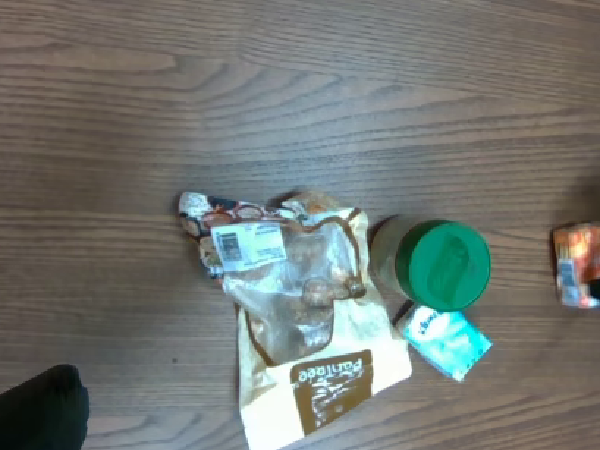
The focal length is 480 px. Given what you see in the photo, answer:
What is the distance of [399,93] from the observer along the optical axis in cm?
40.5

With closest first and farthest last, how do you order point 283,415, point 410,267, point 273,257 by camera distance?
point 410,267 → point 273,257 → point 283,415

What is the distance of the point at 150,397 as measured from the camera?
1.275ft

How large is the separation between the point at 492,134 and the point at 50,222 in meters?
0.374

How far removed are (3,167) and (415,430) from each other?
40.5 cm

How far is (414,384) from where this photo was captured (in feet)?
1.415

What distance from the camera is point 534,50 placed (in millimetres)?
425

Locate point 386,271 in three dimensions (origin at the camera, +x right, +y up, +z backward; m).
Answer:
(0.071, -0.038, -0.384)

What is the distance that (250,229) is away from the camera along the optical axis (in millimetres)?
346

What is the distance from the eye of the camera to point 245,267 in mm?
359

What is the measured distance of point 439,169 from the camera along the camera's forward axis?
417mm

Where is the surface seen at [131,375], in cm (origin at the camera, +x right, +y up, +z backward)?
(-13.3, -12.0, -38.4)

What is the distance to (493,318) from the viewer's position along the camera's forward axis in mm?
440

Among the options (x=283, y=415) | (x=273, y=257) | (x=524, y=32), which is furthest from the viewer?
(x=524, y=32)

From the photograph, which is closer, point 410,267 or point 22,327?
point 410,267

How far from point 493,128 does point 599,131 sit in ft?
0.384

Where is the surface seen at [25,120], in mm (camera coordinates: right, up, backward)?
(-198, 75, -356)

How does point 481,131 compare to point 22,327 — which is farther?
point 481,131

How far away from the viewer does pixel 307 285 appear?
37.1 cm

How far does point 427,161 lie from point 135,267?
258mm

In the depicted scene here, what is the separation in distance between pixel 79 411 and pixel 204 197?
10.18 inches

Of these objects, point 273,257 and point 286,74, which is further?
point 286,74

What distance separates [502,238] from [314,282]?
0.191 meters
